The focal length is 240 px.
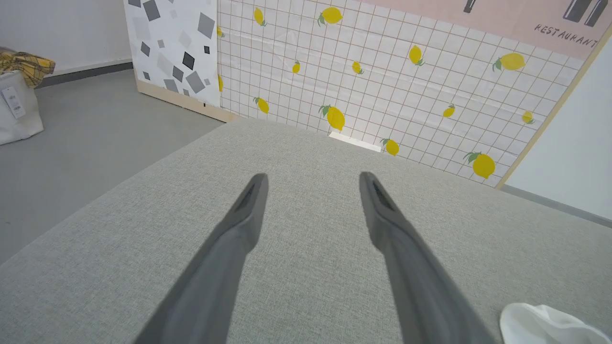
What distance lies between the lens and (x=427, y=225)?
0.29 meters

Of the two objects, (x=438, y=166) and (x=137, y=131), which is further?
(x=137, y=131)

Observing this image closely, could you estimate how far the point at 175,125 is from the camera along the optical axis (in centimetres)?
112.1

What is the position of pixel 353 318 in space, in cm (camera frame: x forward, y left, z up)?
(19.4, -4.2, -13.2)

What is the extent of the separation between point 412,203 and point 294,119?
2.575 ft

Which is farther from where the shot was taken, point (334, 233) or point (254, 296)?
point (334, 233)

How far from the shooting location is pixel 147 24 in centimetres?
105.8

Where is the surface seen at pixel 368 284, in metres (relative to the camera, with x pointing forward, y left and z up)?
(0.219, -0.061, -0.116)

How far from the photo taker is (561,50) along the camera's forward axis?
63.3 cm

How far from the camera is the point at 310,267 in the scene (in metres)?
0.23

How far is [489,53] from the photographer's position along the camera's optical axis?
0.70m

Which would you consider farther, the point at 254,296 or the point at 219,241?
the point at 254,296

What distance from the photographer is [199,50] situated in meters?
1.03

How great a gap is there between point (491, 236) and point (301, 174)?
26.7 centimetres

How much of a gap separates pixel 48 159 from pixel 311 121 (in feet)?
3.32

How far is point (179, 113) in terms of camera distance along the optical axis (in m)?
1.22

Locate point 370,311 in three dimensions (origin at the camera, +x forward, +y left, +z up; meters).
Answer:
(0.199, -0.057, -0.130)

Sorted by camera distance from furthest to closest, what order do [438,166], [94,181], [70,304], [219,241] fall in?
[438,166]
[94,181]
[70,304]
[219,241]

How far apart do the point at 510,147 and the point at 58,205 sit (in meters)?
1.49

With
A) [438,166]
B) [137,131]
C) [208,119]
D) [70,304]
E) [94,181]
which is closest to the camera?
[70,304]

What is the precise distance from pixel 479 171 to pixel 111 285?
42.66 inches

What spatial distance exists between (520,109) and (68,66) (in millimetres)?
2193

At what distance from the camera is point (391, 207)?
0.278ft
